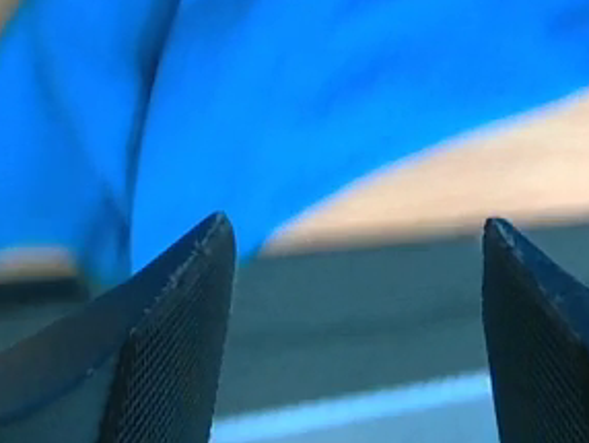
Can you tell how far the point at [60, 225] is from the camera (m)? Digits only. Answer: 0.323
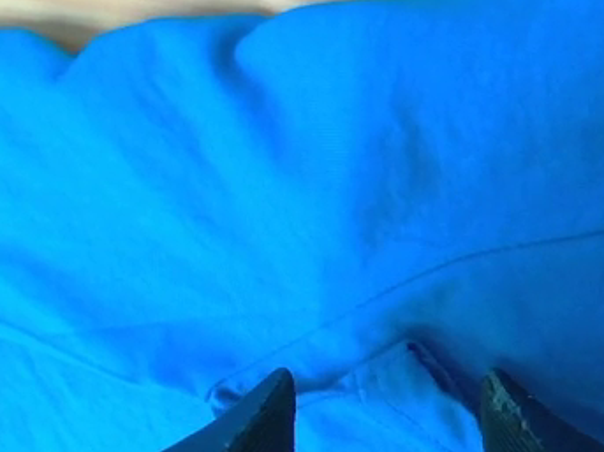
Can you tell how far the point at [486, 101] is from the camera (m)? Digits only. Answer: 0.121
